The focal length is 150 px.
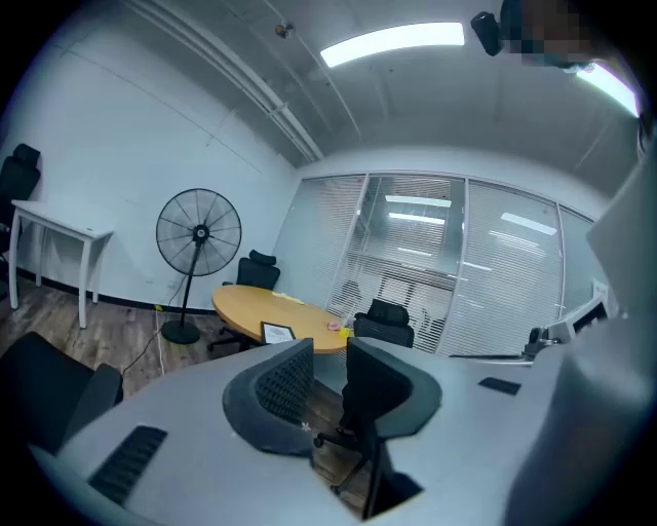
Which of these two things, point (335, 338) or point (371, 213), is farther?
point (371, 213)

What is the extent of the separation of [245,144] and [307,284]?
6.764 feet

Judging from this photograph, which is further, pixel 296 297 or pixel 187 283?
pixel 296 297

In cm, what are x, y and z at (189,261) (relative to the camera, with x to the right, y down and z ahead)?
(-129.7, -1.0, 114.3)

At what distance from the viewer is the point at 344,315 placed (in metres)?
1.473

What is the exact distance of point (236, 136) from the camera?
4.966ft

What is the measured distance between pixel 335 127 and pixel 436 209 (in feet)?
7.277

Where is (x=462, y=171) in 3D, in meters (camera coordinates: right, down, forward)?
(1.362, -0.942, 1.160)

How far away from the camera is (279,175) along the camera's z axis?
2.206 meters

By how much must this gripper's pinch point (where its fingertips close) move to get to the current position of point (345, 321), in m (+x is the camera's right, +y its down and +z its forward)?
(0.090, 0.314, 0.823)

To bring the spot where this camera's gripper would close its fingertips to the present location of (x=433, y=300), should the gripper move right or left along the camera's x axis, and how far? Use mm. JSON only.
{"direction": "right", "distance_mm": 859}

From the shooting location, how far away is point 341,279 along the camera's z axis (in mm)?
1584

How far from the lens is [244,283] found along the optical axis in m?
1.671

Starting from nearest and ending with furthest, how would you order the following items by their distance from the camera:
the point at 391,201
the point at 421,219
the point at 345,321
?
the point at 345,321
the point at 421,219
the point at 391,201

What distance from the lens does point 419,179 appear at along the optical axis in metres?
1.415

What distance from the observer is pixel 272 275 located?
1874mm

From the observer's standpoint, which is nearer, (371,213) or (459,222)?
(459,222)

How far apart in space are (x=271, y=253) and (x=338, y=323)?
63.57 inches

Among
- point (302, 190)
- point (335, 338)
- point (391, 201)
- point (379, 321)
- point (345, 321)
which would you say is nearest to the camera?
point (335, 338)

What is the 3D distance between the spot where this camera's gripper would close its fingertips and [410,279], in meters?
1.358

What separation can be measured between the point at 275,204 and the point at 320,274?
1.378 m

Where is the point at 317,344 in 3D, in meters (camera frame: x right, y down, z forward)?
(-0.056, 0.383, 0.670)

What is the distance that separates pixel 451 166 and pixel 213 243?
8.238 feet

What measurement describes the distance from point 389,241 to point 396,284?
16.22 inches

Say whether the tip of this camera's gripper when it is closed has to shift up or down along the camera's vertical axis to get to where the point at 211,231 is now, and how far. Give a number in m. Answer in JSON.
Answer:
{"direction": "up", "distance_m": 0.340}

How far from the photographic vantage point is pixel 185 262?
1099 millimetres

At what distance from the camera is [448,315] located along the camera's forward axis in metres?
1.024
